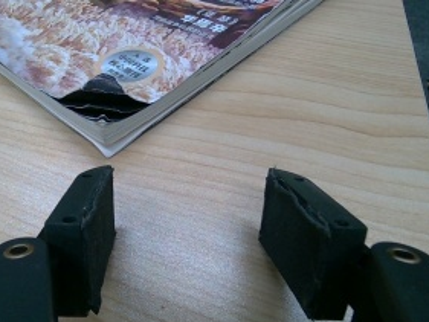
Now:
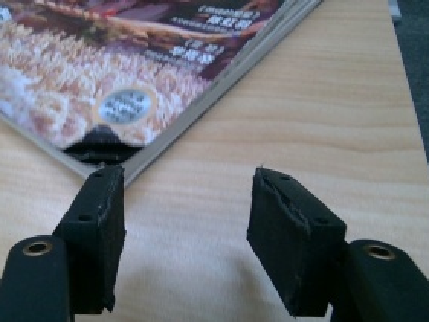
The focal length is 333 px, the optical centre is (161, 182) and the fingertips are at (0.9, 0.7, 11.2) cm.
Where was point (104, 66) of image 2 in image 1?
[110, 26]
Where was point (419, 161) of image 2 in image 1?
[428, 149]
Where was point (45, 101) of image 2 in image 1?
[44, 53]
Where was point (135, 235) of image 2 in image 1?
[132, 197]
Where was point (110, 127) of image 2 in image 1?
[114, 78]
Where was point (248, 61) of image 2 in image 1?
[260, 36]
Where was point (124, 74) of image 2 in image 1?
[131, 35]
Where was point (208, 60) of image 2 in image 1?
[220, 29]
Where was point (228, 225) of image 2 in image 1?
[234, 195]
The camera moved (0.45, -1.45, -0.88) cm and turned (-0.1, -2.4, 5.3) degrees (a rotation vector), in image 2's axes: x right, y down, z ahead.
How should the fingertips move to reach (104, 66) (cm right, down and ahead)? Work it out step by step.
Same point in image 1: (110, 26)
Lens distortion: small
Corrected for the turn = (110, 26) rotated by (0.1, 2.4, -5.3) degrees = (110, 31)
Parallax in y = 31 − 66 = -35 px
Pixels from centre = 31 − 182 = -151 px
Depth = (focal length × move down − pixels from centre × move ahead) / parallax = (333 × (-1.45) − (-151) × (-0.88)) / (-35) = (-482.85 − 132.88) / (-35) = -615.73 / (-35) = 17.6 cm
Right of the camera = (x − centre x) × depth / focal length = (104 − 161) × 17.6 / 333 = -3.0 cm
Down from the camera = (y − centre y) × depth / focal length = (66 − 182) × 17.6 / 333 = -6.1 cm
Offset = (right, down, depth) − fingertips = (-3.0, -6.1, 17.6) − (0.9, 0.7, 11.2) = (-3.9, -6.8, 6.4) cm
Is that point where the fingertips would close? no
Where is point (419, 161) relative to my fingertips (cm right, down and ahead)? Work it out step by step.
Same point in image 1: (428, 149)
Lens distortion: small
Corrected for the turn = (428, 149) rotated by (0.1, 2.4, -5.3) degrees = (447, 121)
Parallax in y = 121 − 161 = -40 px
Pixels from centre = 121 − 182 = -61 px
Depth = (focal length × move down − pixels from centre × move ahead) / parallax = (333 × (-1.45) − (-61) × (-0.88)) / (-40) = (-482.85 − 53.68) / (-40) = -536.53 / (-40) = 13.4 cm
Right of the camera = (x − centre x) × depth / focal length = (419 − 161) × 13.4 / 333 = 10.4 cm
Down from the camera = (y − centre y) × depth / focal length = (161 − 182) × 13.4 / 333 = -0.8 cm
Offset = (right, down, depth) − fingertips = (10.4, -0.8, 13.4) − (0.9, 0.7, 11.2) = (9.5, -1.5, 2.2) cm
Is that point where the fingertips would close? no
